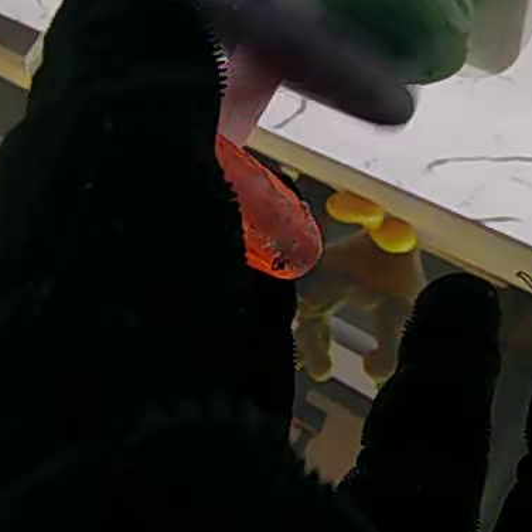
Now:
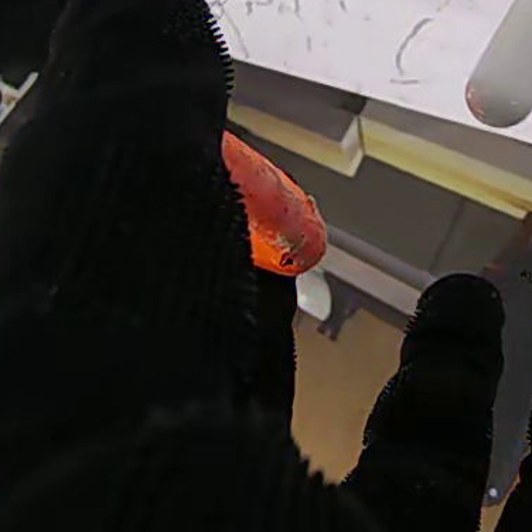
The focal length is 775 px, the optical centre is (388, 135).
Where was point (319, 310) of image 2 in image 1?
out of view
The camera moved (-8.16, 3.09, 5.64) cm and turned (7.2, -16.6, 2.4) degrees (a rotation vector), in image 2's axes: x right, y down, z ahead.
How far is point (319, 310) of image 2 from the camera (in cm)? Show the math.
Match in image 1: out of view, so can't triangulate
Estimated depth ≈ 82.4 cm
